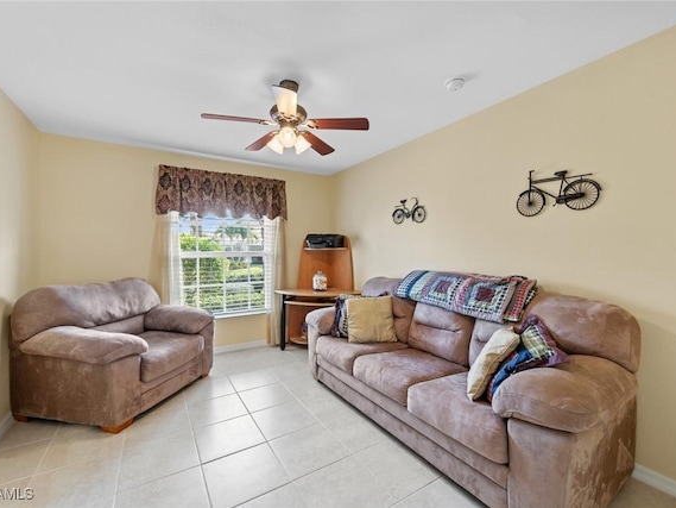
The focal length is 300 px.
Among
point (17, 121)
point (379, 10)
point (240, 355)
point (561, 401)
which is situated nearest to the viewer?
point (561, 401)

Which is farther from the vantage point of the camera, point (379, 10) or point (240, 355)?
point (240, 355)

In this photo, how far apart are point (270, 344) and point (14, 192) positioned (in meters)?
2.99

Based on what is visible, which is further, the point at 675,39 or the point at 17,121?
the point at 17,121

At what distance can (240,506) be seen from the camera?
1.54 m

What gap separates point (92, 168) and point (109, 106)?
1.05 meters

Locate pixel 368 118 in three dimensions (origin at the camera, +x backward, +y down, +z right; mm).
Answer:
(-2743, -1220, 276)

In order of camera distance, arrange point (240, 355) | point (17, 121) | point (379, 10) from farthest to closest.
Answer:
point (240, 355) → point (17, 121) → point (379, 10)

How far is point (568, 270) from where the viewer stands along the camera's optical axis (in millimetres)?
2106

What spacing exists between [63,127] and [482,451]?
165 inches

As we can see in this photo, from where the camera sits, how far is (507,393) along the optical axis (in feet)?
4.70

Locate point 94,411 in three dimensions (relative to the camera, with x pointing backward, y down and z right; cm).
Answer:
(-210, 111, -172)

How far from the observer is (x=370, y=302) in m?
2.90

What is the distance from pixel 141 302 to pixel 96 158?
1.60m

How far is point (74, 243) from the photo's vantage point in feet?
10.0

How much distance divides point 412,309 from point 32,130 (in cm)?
389

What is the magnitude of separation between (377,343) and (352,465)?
41.4 inches

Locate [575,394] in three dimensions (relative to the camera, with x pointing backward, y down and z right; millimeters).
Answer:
(-1296, 588, 995)

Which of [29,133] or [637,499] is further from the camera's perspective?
[29,133]

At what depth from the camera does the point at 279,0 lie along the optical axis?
1.43m

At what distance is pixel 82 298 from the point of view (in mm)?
2584

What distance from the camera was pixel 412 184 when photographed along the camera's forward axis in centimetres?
332

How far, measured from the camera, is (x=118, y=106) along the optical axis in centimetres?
244
